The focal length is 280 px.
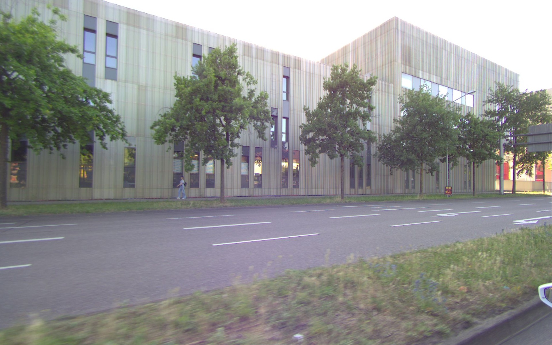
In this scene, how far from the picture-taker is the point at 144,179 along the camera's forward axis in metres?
21.3

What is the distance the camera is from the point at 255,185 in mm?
26094

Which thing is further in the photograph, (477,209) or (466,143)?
(466,143)

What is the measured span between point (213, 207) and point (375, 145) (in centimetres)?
2495

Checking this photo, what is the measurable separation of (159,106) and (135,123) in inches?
86.9

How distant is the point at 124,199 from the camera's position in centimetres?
1752

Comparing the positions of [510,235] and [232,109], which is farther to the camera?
[232,109]

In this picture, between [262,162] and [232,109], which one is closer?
[232,109]

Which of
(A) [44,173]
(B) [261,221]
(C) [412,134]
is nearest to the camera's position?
(B) [261,221]

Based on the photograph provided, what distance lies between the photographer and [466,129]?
31464 millimetres

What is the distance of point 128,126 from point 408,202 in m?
21.1

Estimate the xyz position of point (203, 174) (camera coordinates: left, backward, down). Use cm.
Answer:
(626, -2358, 2)

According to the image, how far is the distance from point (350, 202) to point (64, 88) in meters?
17.4

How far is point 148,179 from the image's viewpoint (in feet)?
70.5

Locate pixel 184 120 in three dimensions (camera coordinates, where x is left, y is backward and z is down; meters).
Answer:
(5.04, -15.29, -2.80)

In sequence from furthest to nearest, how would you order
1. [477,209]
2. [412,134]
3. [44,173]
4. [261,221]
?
[412,134], [44,173], [477,209], [261,221]

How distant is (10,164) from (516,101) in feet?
168

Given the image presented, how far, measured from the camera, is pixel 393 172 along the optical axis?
1416 inches

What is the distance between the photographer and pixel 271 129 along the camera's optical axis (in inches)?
1079

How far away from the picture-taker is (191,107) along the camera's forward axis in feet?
54.7

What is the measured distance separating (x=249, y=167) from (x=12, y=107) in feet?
55.0

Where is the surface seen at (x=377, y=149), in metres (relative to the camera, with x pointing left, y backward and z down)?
(-10.00, -28.52, -2.38)

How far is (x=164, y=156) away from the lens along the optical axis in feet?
72.3
